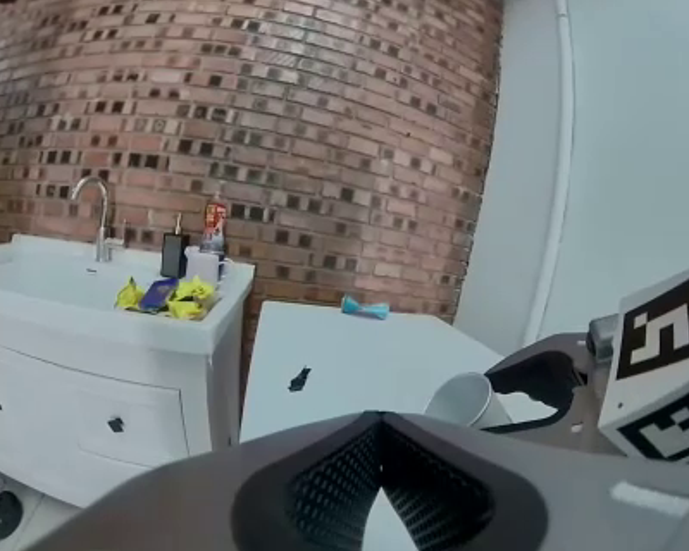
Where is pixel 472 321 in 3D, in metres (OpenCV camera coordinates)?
(0.518, 0.186, 0.963)

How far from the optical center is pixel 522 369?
192 mm

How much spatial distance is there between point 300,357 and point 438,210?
788 mm

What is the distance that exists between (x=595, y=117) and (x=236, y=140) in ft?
3.690

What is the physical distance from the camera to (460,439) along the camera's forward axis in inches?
2.99

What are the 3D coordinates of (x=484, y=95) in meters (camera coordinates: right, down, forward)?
(0.591, -0.802, 0.910)

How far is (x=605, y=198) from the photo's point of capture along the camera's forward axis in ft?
1.597

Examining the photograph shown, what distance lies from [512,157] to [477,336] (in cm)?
72.4

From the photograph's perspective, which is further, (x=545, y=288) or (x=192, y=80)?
(x=192, y=80)

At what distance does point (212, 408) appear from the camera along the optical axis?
47.0cm

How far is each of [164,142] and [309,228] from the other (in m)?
0.570

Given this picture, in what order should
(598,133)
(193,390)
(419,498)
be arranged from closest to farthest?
(419,498) → (193,390) → (598,133)

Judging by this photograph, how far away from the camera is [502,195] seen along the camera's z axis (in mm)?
879

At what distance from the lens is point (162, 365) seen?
404 millimetres

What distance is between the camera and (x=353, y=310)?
74.6 cm

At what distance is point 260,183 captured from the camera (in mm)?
822

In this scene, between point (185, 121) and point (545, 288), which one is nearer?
point (545, 288)

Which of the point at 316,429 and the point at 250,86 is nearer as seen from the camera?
the point at 316,429

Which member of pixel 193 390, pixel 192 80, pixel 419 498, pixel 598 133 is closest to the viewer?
pixel 419 498

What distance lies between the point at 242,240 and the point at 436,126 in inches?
32.87

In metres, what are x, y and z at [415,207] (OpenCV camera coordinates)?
(0.267, -0.261, 0.943)

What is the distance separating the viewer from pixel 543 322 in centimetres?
64.6

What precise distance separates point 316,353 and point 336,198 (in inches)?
22.75
